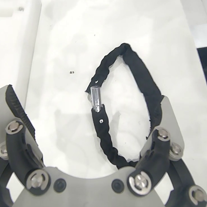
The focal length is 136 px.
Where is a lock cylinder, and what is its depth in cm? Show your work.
Position in the image: (96, 97)
Edge pixels: (95, 85), (96, 112)
Size in pixels = √((96 − 95)² + (112 − 85)²) = 27 px
Physical size ≈ 5.0 cm
Distance from the camera = focal length × physical size / size in pixels = 136 × 5.0 / 27 = 25.2 cm
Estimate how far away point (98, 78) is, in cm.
28.0
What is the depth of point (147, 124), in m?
0.270
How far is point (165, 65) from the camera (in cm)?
29.5
